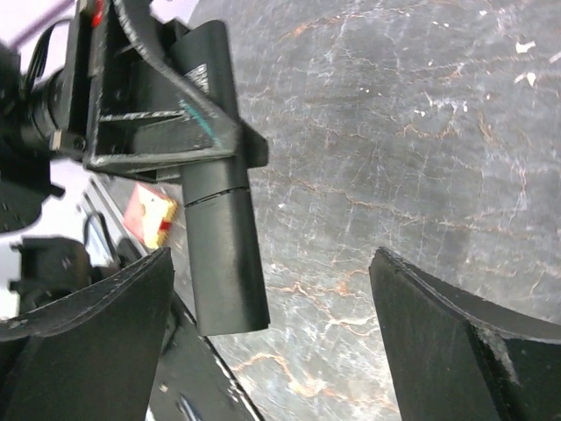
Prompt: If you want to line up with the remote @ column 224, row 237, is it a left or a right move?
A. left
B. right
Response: A.

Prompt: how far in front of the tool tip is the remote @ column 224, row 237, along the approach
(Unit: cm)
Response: 1.7 centimeters

